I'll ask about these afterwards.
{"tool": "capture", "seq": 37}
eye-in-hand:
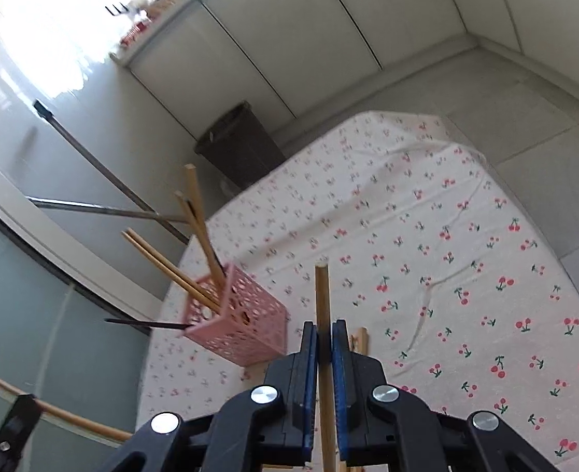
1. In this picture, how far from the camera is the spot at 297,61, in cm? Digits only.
108.5
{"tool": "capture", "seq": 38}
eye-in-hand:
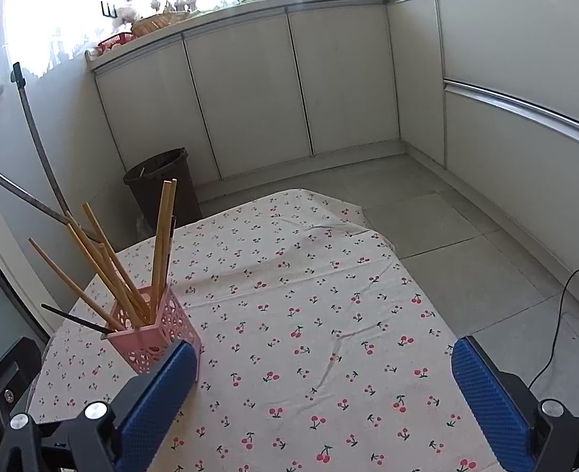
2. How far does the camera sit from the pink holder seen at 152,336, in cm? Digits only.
28.7
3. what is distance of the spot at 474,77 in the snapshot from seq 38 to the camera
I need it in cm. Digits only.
68.8
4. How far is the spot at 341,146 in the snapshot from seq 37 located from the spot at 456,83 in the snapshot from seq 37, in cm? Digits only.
72.2
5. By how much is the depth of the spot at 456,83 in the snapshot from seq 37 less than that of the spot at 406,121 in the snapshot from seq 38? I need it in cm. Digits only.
30.1
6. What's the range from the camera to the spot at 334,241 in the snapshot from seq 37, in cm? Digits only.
40.6
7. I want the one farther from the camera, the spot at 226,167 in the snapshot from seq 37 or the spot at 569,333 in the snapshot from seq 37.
spot at 226,167 in the snapshot from seq 37
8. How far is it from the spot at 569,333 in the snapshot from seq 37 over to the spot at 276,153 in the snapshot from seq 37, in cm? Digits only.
108.9
